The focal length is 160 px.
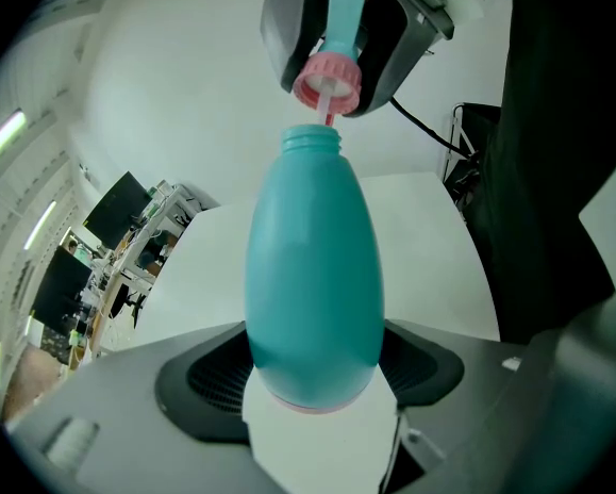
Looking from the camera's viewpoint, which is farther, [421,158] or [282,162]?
[421,158]

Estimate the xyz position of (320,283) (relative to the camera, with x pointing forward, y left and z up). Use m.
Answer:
(0.054, -0.004, -0.013)

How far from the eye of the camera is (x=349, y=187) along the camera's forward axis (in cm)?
5.7

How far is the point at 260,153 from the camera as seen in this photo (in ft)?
3.316

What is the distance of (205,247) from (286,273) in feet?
1.481

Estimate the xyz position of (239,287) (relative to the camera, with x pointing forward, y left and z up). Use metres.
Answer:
(0.285, 0.128, -0.077)

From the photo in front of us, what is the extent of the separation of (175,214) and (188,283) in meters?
1.690

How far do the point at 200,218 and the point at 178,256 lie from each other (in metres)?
0.162

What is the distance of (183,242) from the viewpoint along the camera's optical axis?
489 mm

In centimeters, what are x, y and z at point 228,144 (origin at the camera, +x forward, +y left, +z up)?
(96.5, 57.6, 72.8)

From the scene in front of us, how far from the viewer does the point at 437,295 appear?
0.166 metres

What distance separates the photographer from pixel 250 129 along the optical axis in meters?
0.866

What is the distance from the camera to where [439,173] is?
84.0 cm

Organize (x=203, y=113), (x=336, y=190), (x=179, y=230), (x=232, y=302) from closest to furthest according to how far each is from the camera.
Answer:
(x=336, y=190)
(x=232, y=302)
(x=203, y=113)
(x=179, y=230)

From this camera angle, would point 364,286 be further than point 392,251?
No

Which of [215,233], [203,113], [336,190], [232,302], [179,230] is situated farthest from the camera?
[179,230]

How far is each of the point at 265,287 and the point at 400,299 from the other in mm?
190

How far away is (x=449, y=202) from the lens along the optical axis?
0.228 meters

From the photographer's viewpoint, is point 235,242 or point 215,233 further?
point 215,233

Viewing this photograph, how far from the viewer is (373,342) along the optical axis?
60 millimetres

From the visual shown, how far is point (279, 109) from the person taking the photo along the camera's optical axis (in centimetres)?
74.8

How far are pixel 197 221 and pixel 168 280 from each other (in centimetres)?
23.8

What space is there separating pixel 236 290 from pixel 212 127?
46.91 inches
